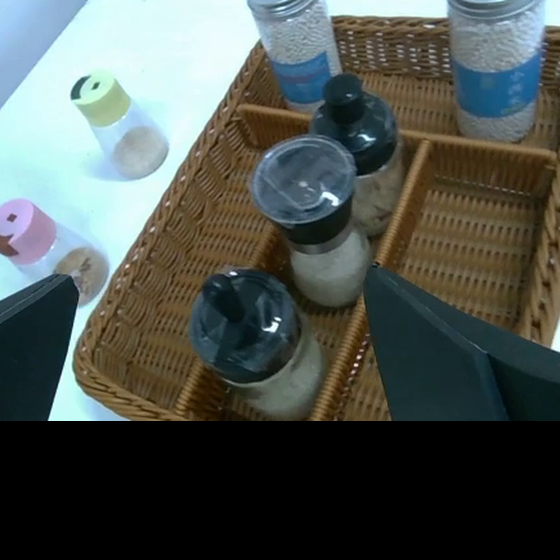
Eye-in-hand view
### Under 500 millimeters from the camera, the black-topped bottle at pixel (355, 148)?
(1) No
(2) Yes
(2)

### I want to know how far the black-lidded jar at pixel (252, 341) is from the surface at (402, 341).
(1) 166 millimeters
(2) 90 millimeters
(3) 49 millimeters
(1)

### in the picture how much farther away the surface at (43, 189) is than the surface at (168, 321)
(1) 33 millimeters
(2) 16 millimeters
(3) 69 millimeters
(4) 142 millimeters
(4)

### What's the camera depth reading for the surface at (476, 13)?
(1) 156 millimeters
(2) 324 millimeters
(2)

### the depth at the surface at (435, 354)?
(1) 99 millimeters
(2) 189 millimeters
(1)

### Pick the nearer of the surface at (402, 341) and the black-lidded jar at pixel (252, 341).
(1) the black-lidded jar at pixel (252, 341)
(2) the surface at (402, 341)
(2)

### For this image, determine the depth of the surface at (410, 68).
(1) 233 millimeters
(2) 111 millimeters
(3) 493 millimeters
(3)

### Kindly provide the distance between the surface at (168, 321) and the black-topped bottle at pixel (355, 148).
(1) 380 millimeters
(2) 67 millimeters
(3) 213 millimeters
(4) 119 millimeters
(3)

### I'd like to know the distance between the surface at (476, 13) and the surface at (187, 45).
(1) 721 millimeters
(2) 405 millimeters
(2)

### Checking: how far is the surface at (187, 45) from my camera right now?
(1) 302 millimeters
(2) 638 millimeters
(2)

